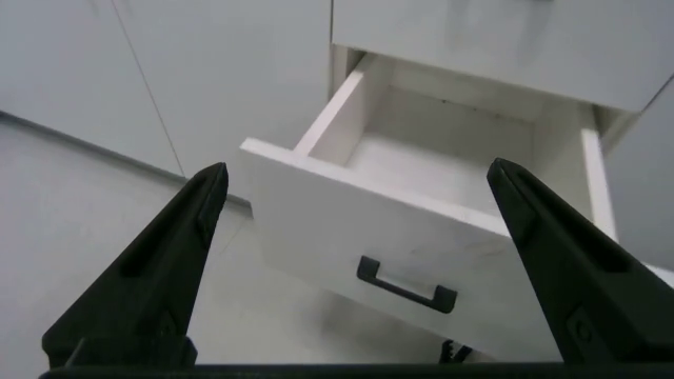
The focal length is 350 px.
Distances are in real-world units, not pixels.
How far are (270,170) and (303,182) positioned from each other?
3.5 centimetres

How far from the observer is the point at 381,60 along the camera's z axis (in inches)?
21.73

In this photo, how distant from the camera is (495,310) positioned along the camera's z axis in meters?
0.343

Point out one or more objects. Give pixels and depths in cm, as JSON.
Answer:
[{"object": "black drawer handle", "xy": [404, 292], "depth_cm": 36.3}]

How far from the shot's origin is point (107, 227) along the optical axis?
83.3cm

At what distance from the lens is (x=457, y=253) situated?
1.011 ft

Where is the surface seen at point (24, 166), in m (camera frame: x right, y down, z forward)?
(-0.862, -0.076, 0.948)

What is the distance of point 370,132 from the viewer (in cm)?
59.8

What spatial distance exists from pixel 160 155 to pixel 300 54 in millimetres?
463

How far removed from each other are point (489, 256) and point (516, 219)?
201 mm

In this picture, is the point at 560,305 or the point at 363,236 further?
the point at 363,236

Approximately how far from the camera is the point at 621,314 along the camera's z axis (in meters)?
0.073

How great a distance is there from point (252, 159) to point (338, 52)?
230 mm

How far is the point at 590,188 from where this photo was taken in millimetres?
350

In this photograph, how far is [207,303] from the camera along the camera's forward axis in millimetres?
729

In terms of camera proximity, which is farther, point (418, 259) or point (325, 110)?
point (325, 110)

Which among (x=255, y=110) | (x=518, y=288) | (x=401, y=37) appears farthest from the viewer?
(x=255, y=110)

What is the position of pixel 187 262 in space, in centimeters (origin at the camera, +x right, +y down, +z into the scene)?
(-4.0, 1.9, 9.4)
